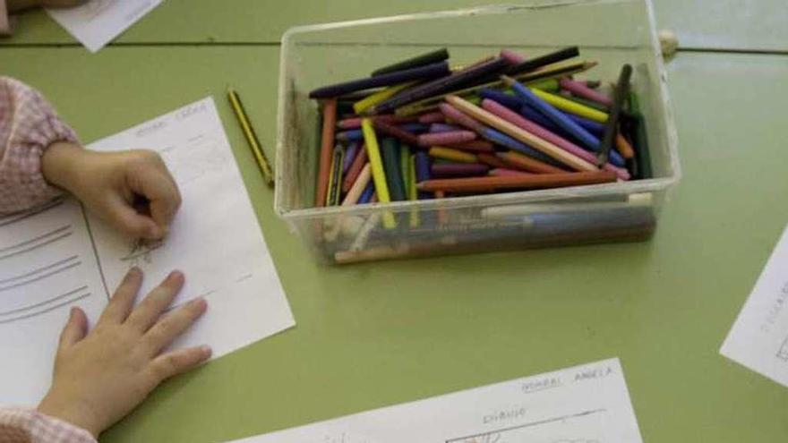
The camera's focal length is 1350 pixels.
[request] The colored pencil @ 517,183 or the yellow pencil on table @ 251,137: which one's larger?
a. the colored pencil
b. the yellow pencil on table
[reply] a
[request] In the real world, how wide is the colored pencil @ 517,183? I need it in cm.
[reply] 0.9 cm.
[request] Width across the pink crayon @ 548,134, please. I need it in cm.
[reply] 0.7 cm.
